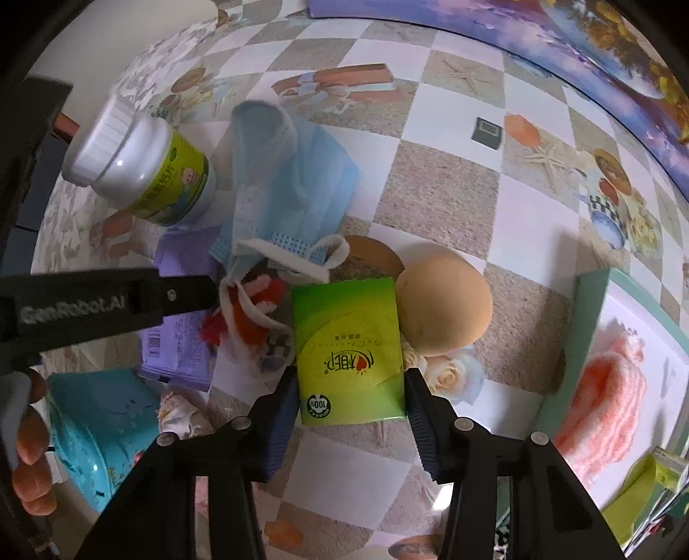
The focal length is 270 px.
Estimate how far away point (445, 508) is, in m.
0.125
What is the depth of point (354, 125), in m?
0.145
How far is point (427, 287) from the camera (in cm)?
11.7
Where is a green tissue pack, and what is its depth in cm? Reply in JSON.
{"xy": [350, 374], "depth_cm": 10.8}
